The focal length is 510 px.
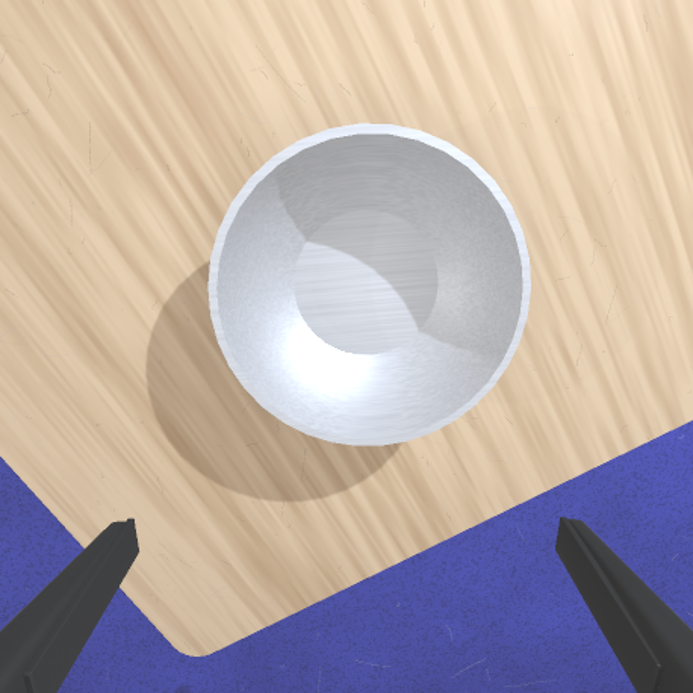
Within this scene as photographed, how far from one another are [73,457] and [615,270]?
0.855 feet

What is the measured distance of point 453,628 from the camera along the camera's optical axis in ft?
0.905

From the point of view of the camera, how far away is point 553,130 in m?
0.207

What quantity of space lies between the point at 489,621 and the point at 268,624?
12.2 centimetres

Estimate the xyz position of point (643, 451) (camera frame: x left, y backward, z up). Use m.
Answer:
(-0.149, -0.248, -0.053)

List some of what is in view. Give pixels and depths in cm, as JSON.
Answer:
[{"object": "bowl", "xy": [369, 285], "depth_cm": 21.8}]

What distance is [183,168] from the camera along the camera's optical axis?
8.20 inches

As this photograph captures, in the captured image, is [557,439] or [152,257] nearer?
[152,257]

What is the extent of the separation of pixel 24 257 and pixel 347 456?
0.530 feet

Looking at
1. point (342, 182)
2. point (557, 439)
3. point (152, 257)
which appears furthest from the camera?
point (557, 439)

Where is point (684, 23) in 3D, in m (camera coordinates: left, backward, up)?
(-0.129, -0.198, 0.123)

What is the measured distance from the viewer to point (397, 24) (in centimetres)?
19.6

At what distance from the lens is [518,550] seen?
263 mm

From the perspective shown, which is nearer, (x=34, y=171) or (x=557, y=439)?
(x=34, y=171)

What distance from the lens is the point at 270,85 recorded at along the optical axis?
201mm

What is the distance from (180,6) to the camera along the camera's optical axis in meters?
0.194

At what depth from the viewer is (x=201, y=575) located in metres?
0.261

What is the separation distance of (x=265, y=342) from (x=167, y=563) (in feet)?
0.449
